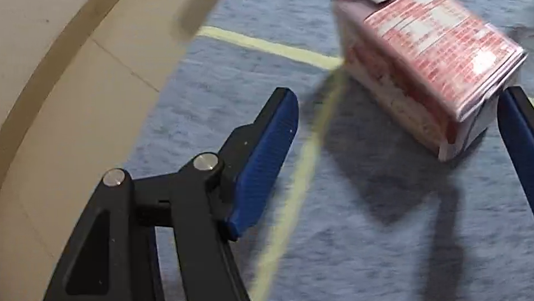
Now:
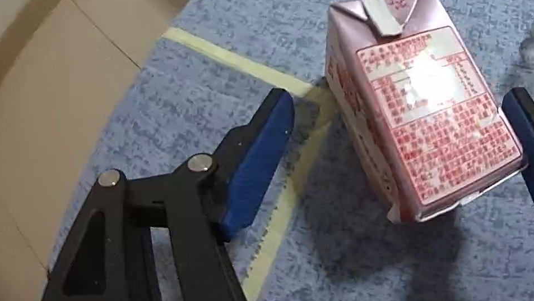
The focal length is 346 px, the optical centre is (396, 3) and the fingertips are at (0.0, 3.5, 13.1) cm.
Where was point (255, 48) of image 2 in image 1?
[276, 33]
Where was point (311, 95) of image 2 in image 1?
[327, 65]
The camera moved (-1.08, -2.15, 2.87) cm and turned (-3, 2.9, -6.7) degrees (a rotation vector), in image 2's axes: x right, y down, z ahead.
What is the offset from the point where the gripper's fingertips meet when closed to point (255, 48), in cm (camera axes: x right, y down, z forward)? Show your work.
Match in image 1: (276, 33)
Lens distortion: small
With the camera's turn undone = (276, 33) rotated by (3, -2.9, 6.7) degrees = (255, 0)
Disparity in y = 0 - 48 = -48 px
Pixels from centre = 0 - 3 = -3 px
Depth = (focal length * move down - pixels from centre * move ahead) / disparity = (346 * (-2.15) - (-3) * 2.87) / (-48) = (-743.9 - (-8.61)) / (-48) = -735.29 / (-48) = 15.3 cm
Right of the camera ~ -6.7 cm
Down from the camera ~ 2.1 cm
Offset = (right, down, depth) - fingertips = (-6.7, 2.1, 15.3) - (0.0, 3.5, 13.1) = (-6.7, -1.4, 2.2) cm
If I closed now, would that point be between the fingertips? no
